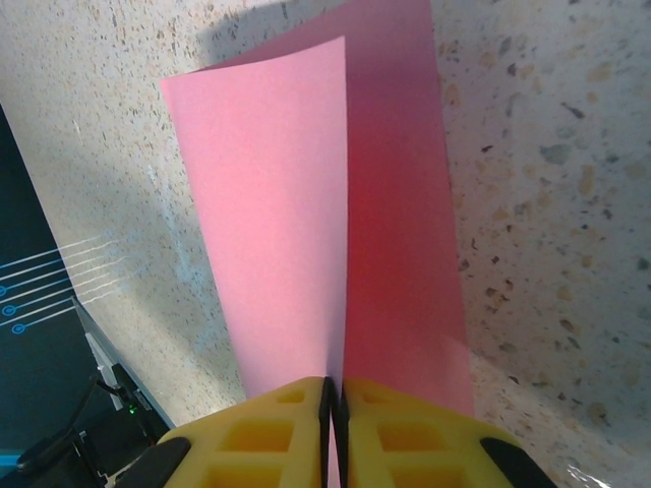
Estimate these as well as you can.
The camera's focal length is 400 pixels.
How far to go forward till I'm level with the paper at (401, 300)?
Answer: 1.9 centimetres
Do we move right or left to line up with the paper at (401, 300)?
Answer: Right
